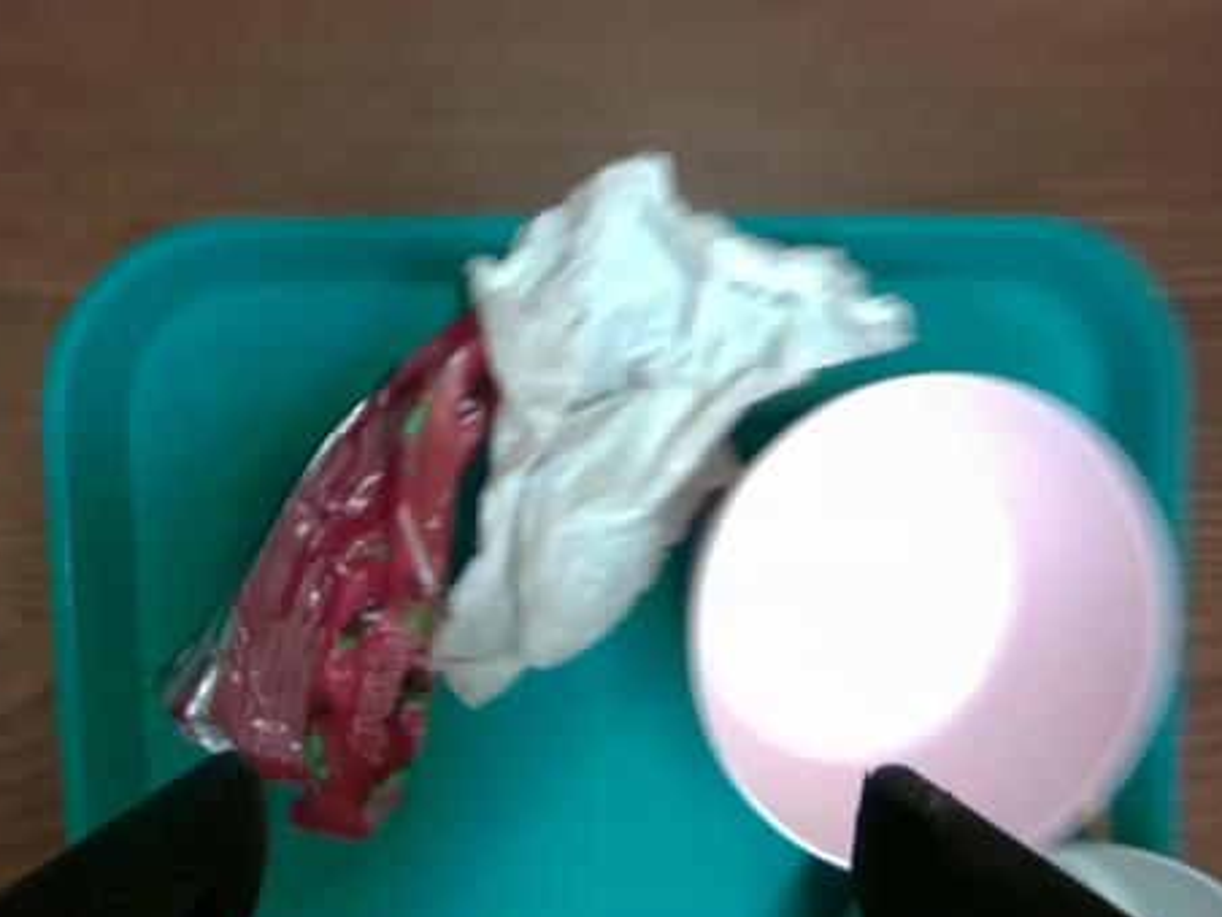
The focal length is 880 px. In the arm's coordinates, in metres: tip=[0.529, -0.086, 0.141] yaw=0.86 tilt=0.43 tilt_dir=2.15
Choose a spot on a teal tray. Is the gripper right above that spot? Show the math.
Teal tray: pixel (577, 856)
Going straight down, the gripper lands at: (501, 612)
Error right in the picture ≈ 0.024 m
Error up in the picture ≈ -0.077 m
Picture right, in the arm's axes = (cos(yaw), sin(yaw)) = (cos(0.86), sin(0.86)) = (0.652, 0.758)
Picture up, in the arm's axes = (-sin(yaw), cos(yaw)) = (-0.758, 0.652)
Move = error right * picture right + error up * picture up = 0.024 * (0.652, 0.758) + (-0.077) * (-0.758, 0.652) = (0.074, -0.032) m
New position = tip + move = (0.529, -0.086) + (0.074, -0.032) = (0.603, -0.118) m
Length of the move = sqrt(0.074^2 + (-0.032)^2) = 0.081 m
Lined up (within 0.02 m)? 0.081 >= 0.02, so no
